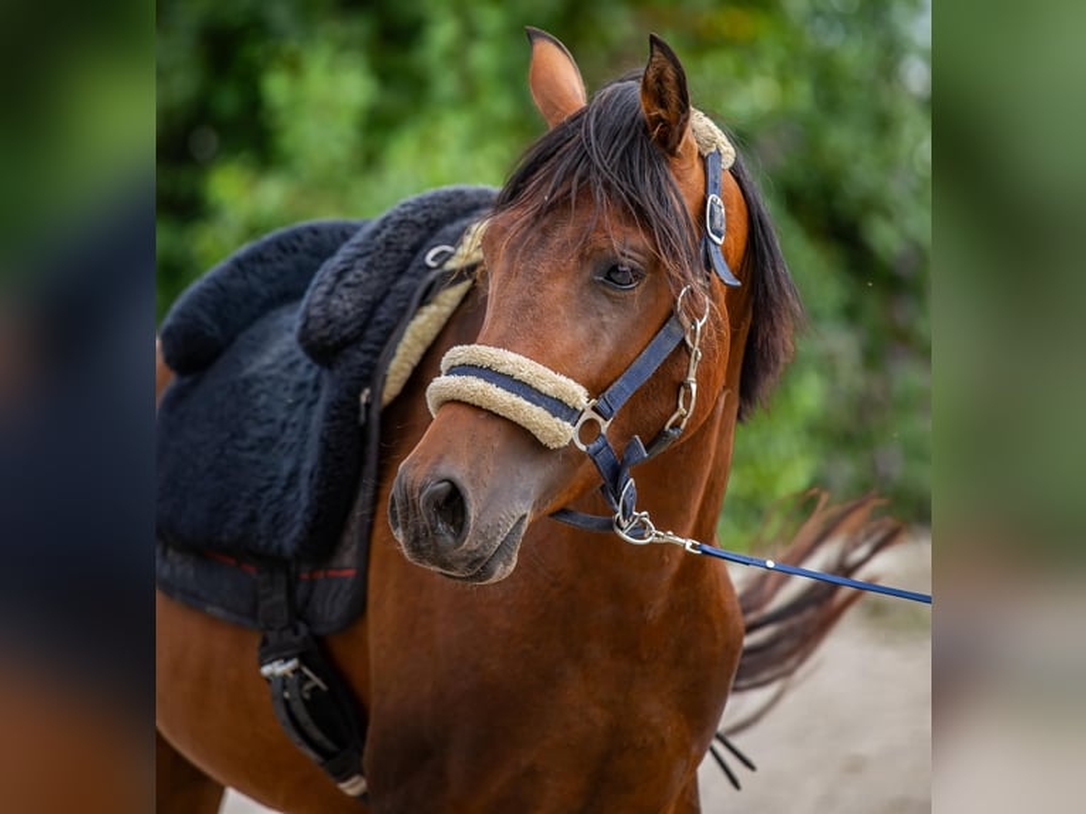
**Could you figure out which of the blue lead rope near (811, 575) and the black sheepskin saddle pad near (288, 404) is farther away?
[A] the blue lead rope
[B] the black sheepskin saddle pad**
[B] the black sheepskin saddle pad

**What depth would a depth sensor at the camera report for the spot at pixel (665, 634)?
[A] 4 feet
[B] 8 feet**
[B] 8 feet

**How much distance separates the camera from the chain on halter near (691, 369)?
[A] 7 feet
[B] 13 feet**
[A] 7 feet

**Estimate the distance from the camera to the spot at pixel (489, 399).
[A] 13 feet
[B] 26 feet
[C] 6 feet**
[C] 6 feet

